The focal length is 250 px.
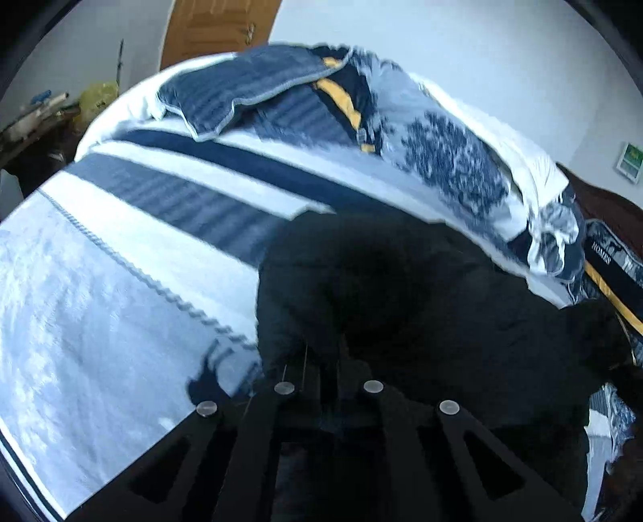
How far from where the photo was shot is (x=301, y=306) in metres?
0.146

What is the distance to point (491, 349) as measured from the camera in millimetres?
177

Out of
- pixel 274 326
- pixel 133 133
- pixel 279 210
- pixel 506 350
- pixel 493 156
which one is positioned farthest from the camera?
pixel 493 156

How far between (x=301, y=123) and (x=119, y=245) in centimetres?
50.3

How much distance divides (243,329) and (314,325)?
78 millimetres

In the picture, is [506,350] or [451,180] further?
[451,180]

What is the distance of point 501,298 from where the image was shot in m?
0.227

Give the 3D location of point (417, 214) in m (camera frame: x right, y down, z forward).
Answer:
(0.178, -0.113, 0.427)

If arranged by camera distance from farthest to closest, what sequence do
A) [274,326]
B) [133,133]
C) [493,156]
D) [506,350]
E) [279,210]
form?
1. [493,156]
2. [133,133]
3. [279,210]
4. [506,350]
5. [274,326]

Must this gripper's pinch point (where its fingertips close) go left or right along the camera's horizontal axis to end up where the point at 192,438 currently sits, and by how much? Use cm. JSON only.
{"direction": "left", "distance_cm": 3.8}

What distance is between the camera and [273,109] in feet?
1.633

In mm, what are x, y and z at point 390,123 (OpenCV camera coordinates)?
(183, -408, 552)

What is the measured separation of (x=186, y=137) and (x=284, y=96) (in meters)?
0.253

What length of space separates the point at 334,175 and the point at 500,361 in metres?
0.394

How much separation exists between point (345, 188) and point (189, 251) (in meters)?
0.281

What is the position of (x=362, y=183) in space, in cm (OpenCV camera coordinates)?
(7.7, -17.5, 44.2)

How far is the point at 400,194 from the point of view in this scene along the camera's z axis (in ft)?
1.532

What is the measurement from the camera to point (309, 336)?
131mm

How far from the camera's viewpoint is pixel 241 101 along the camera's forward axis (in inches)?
16.53

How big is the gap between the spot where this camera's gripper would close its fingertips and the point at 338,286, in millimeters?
52

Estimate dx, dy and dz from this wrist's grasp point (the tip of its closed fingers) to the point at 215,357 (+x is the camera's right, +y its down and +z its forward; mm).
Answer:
(-78, 26, 33)

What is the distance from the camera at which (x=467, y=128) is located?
484 mm

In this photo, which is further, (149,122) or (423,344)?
(149,122)

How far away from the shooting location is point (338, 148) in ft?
1.820

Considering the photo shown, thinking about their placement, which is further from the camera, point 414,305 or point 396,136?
point 396,136

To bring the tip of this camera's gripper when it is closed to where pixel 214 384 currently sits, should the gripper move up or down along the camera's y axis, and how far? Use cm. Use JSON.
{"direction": "down", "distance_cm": 4.1}

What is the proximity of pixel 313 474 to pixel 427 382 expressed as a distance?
0.354ft
